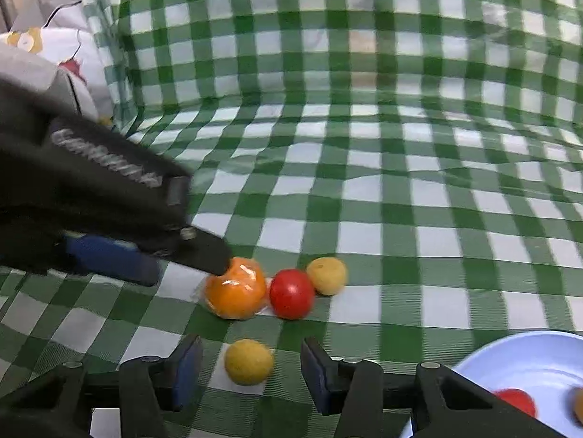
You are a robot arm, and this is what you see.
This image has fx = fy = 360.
Q1. width check, the tomato at x=292, y=294 vs 12 mm: is it wider
A1. Yes.

Q2. Compute the depth of the orange fruit at x=235, y=294 in camera coordinates. Report lengths in millimetres. Digits only.
A2. 210

Q3. 39 mm of clearance, enough for the yellow fruit at x=248, y=361?
A3. Yes.

